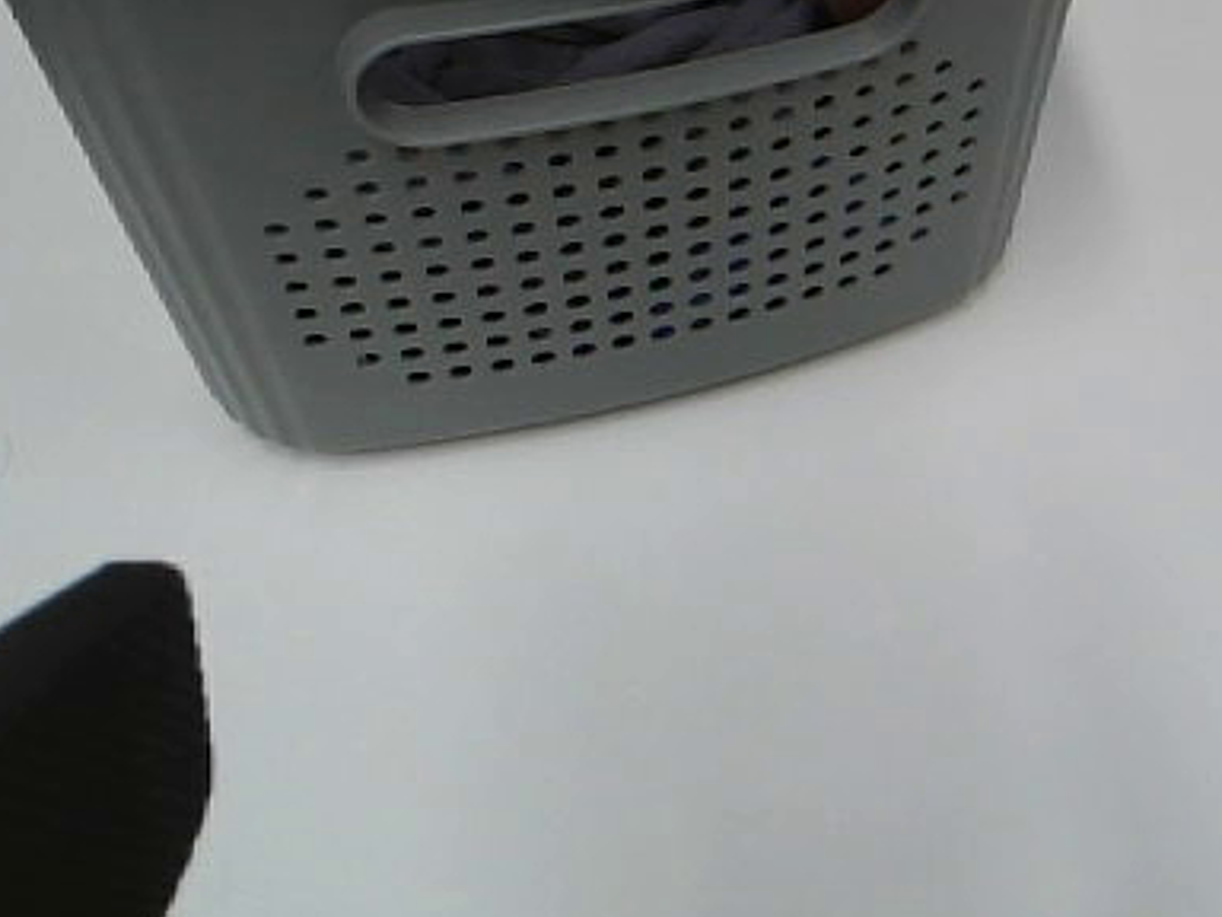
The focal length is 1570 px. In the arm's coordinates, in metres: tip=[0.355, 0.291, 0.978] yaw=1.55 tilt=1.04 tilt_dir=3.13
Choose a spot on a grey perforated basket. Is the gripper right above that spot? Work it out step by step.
Grey perforated basket: pixel (638, 243)
Spot straight below the gripper: below the picture
Error right in the picture ≈ -0.039 m
Error up in the picture ≈ 0.183 m
Picture right, in the arm's axes = (cos(yaw), sin(yaw)) = (cos(1.55), sin(1.55)) = (0.021, 1.000)
Picture up, in the arm's axes = (-sin(yaw), cos(yaw)) = (-1.000, 0.021)
Move = error right · picture right + error up · picture up = -0.039 · (0.021, 1.000) + 0.183 · (-1.000, 0.021) = (-0.184, -0.035) m
New position = tip + move = (0.355, 0.291) + (-0.184, -0.035) = (0.171, 0.256) m
Distance to move = √((-0.184)² + (-0.035)²) = 0.187 m
Lined up (within 0.02 m)? 0.187 ≥ 0.02, so no
